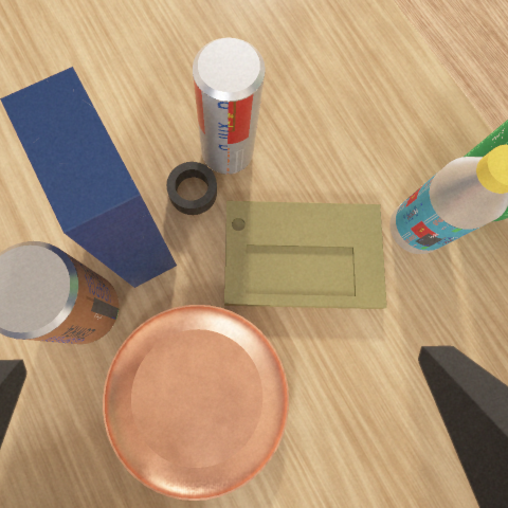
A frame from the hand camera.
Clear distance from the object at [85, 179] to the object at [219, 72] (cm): 7.3 cm
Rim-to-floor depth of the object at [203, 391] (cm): 1.4 cm
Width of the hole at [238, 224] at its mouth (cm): 1.3 cm
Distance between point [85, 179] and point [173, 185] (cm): 18.0 cm
